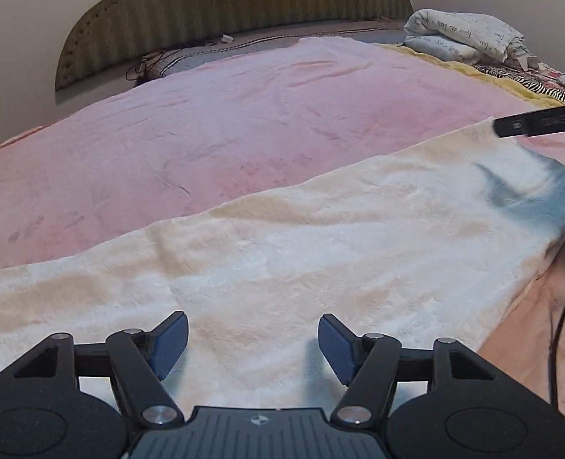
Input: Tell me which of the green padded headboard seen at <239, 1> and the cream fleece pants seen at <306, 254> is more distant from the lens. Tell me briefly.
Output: The green padded headboard.
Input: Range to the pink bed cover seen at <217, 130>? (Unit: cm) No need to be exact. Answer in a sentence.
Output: It's 40 centimeters away.
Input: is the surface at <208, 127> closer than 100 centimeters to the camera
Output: yes
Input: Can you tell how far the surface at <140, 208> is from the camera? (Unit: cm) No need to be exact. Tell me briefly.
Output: Depth: 29 centimeters.
